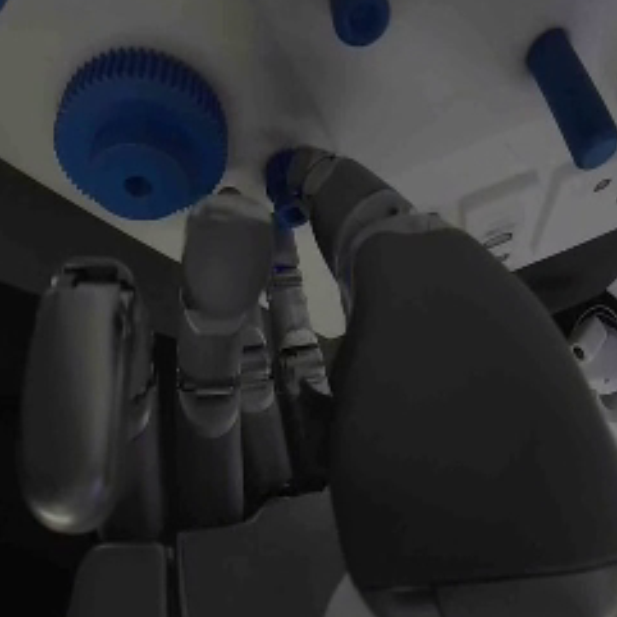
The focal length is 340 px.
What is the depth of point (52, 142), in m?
0.096
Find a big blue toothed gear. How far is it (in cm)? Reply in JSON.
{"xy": [136, 131], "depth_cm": 8.6}
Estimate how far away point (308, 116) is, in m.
0.123
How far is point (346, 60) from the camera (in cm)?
9.1
